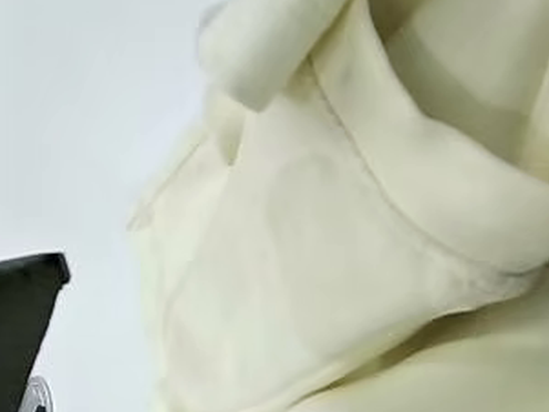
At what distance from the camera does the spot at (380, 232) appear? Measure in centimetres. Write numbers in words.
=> Nine centimetres
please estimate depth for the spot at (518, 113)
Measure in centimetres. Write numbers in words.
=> Nine centimetres
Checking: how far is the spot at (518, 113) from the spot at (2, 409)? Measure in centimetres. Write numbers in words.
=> Nine centimetres
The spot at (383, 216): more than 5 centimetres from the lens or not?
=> Yes
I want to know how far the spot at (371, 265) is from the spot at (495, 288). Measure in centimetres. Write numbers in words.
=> Two centimetres
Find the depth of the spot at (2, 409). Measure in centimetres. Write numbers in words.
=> Nine centimetres
